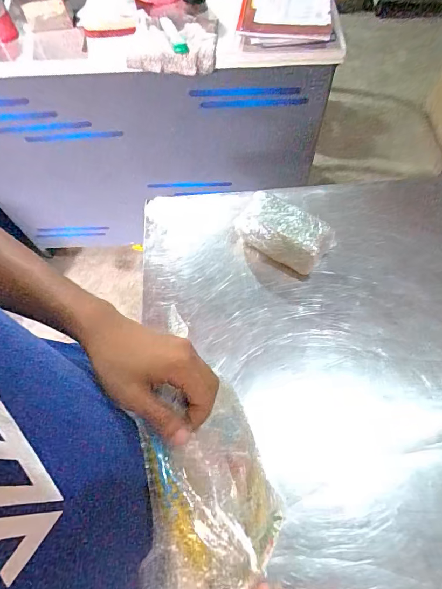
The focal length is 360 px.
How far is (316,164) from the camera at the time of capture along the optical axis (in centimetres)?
172.3

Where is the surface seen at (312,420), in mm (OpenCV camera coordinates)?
(152, 210, 583)

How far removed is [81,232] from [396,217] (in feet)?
3.889

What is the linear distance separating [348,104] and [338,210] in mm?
1447

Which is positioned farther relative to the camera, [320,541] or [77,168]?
[77,168]

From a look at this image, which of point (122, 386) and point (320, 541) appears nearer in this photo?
point (122, 386)

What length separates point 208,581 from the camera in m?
0.310

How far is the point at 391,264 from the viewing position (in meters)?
0.691

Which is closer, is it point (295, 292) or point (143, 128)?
point (295, 292)

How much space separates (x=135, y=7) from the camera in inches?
38.30

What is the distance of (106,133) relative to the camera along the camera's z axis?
3.498ft

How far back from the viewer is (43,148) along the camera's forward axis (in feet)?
3.683

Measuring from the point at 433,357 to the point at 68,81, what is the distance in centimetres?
103.2

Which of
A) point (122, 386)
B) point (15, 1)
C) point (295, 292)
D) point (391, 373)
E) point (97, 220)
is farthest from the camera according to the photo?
point (97, 220)

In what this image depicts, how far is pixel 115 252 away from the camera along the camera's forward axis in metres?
1.622

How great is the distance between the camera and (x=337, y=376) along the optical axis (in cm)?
60.3

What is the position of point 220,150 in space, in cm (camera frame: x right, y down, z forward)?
(0.0, -45.1, 111.9)

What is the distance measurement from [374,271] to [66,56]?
0.860m

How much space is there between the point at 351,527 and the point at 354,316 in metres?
0.331

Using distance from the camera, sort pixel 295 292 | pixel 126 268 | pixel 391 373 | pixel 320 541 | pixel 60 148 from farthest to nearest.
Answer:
pixel 126 268 → pixel 60 148 → pixel 295 292 → pixel 391 373 → pixel 320 541

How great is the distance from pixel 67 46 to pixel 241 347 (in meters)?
0.863

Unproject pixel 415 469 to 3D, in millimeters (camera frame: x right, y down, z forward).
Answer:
(294, 264, 526)

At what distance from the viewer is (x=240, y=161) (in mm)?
1141
